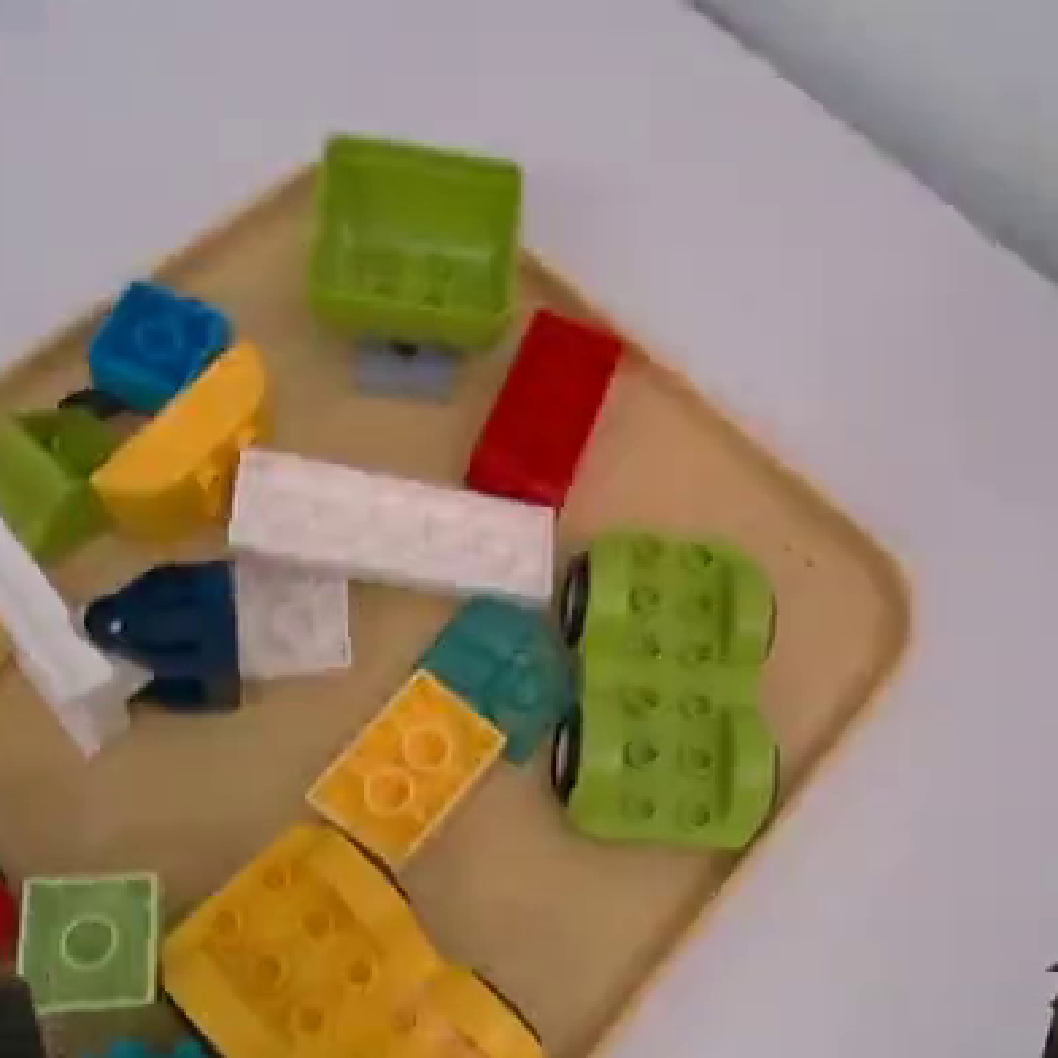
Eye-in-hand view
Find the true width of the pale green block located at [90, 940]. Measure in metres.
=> 0.033 metres
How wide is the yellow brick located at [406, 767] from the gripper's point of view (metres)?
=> 0.033 metres
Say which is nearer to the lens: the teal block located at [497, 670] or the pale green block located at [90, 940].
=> the pale green block
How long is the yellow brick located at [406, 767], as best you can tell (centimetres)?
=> 4.8 centimetres
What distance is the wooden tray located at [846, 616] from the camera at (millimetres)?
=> 353 millimetres
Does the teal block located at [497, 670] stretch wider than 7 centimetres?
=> no
